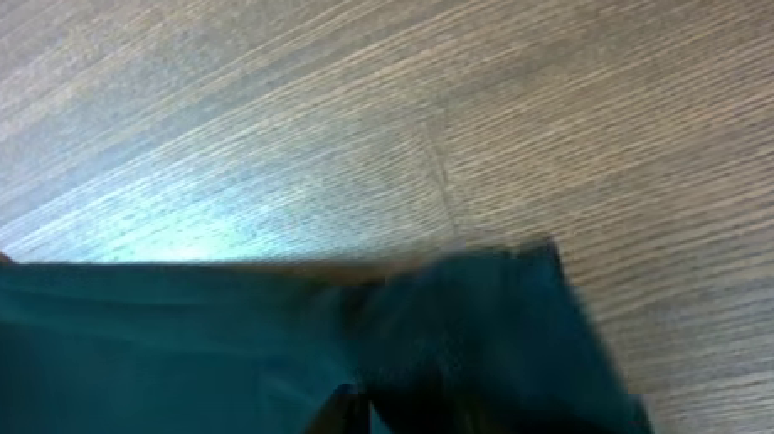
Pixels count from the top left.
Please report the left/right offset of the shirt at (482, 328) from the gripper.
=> Probably 0.029 metres to the right.
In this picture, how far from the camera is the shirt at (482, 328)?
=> It's 0.219 metres away.
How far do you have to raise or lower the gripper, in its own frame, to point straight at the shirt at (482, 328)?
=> The gripper should go 0.063 metres down.
